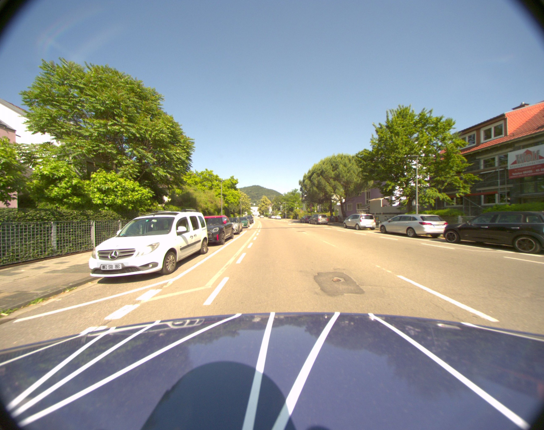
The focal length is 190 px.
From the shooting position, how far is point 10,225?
576cm

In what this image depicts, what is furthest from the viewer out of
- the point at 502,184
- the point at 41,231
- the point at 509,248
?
the point at 502,184

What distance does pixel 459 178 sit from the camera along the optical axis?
15913 mm

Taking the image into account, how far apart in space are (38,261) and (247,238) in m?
9.71

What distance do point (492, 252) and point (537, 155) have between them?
40.0 ft

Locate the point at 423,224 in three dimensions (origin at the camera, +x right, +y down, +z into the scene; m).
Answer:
(8.73, 0.42, 11.09)

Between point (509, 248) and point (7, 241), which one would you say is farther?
point (509, 248)

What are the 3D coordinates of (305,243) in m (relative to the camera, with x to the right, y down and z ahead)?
(1.85, 1.47, 10.83)

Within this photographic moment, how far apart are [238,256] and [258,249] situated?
157 cm

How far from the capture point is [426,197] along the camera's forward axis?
15967 millimetres

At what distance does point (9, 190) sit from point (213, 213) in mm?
17936

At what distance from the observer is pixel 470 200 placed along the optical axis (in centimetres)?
1796

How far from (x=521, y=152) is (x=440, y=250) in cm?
1384

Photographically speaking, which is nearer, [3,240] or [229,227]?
[3,240]

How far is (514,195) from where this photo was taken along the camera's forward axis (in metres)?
15.0

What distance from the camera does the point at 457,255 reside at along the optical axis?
24.0 ft

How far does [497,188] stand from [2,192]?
28.9 metres

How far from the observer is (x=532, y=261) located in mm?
6340

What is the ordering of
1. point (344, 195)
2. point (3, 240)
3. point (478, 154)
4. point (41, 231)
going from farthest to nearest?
point (344, 195)
point (478, 154)
point (41, 231)
point (3, 240)

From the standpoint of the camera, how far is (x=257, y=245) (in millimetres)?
10478

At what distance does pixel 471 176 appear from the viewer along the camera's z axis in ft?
50.5

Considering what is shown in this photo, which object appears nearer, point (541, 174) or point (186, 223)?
point (186, 223)

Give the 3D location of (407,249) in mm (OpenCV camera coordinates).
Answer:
(6163, 1456, 8730)
